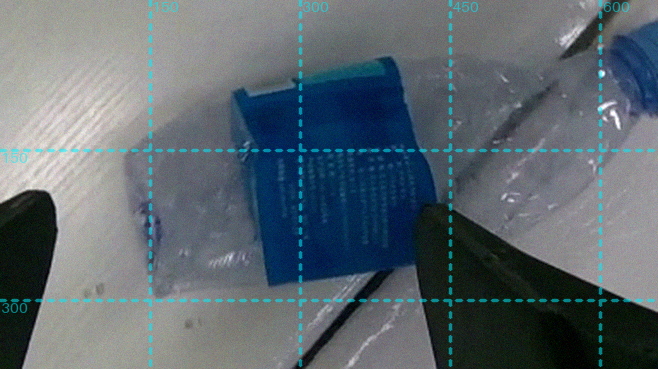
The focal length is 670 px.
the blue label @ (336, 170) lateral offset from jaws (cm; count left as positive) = -3
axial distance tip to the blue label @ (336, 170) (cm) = 5
